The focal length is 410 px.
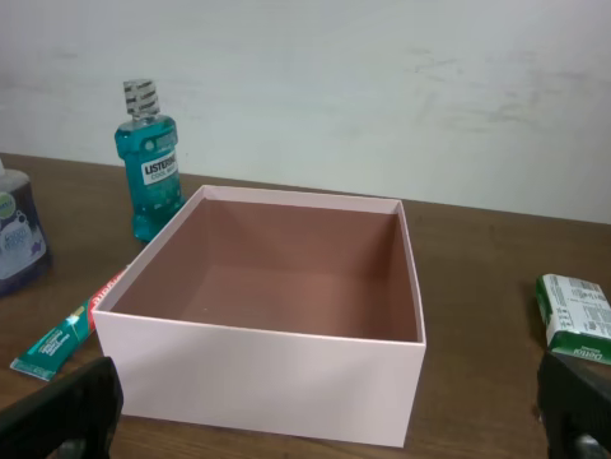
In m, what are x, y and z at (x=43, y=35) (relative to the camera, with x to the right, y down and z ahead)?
(-0.397, -0.295, 0.633)

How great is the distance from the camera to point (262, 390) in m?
0.252

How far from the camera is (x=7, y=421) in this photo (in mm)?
67

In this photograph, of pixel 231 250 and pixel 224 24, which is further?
pixel 224 24

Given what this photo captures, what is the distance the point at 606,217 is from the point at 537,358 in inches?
13.45

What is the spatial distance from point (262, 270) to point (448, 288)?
0.195 meters

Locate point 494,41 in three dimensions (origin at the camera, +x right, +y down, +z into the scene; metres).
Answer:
(0.231, -0.230, 0.494)

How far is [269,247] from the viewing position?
0.429m

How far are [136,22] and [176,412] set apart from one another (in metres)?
0.543

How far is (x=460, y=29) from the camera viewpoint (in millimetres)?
497

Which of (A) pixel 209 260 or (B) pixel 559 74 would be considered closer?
(A) pixel 209 260

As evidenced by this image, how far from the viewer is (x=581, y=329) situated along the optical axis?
0.327 m

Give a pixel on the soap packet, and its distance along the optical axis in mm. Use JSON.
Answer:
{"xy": [581, 316], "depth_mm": 341}

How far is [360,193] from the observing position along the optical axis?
63.5 cm

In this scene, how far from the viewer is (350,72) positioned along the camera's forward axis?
0.554 metres

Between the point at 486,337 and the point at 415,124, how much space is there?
31.6 centimetres

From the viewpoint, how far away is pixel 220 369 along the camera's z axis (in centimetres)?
24.7
